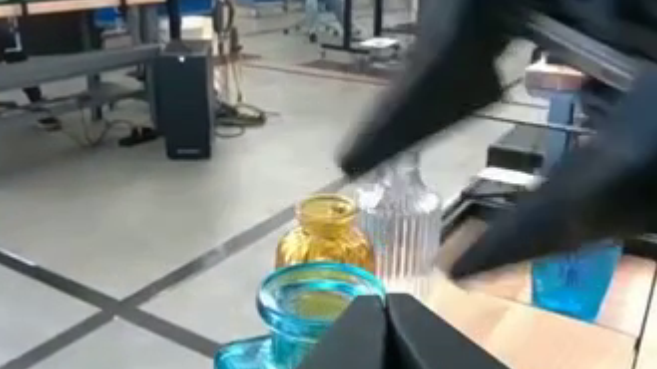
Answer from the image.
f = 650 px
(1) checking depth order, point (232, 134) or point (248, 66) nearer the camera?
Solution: point (232, 134)
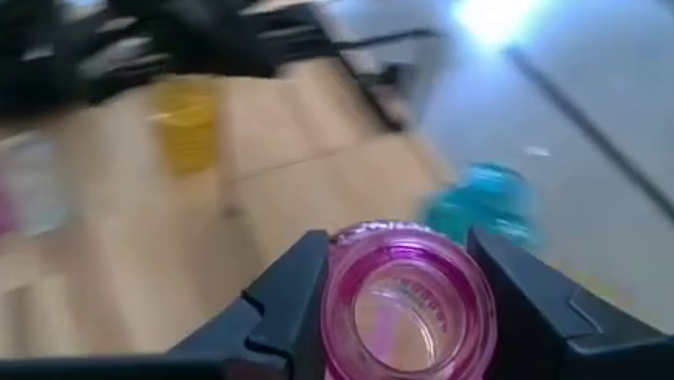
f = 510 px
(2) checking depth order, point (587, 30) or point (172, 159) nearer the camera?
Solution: point (172, 159)
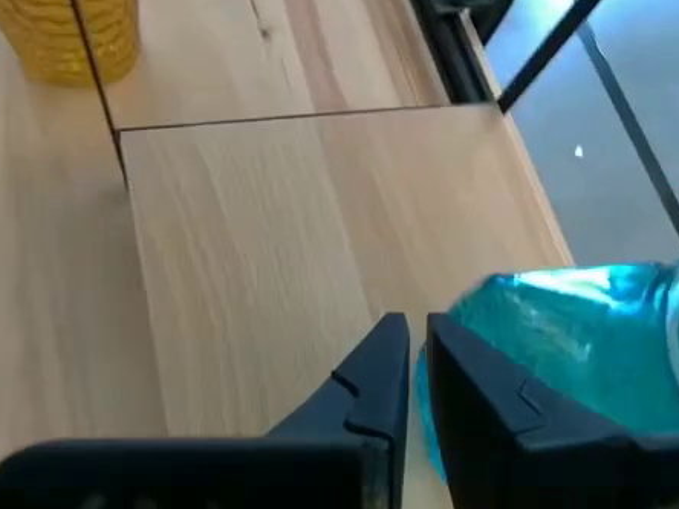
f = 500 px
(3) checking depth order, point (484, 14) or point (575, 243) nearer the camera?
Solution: point (484, 14)
